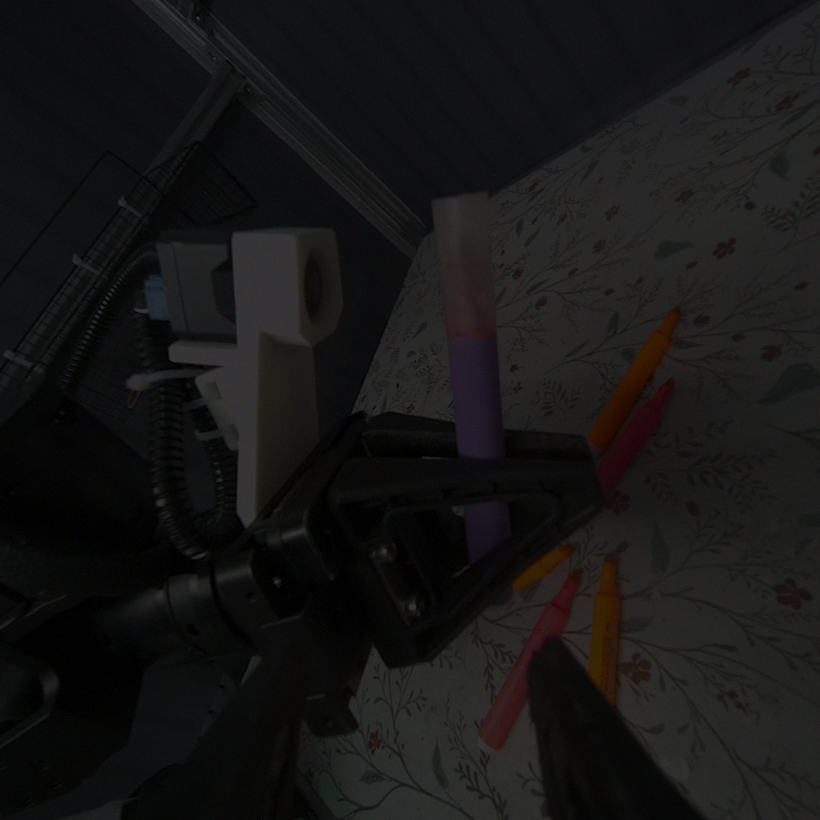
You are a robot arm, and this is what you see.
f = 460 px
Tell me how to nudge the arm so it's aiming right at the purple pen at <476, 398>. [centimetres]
1.8 cm right, then 2.6 cm up
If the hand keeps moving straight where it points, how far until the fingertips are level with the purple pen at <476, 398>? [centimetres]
Approximately 6.1 cm
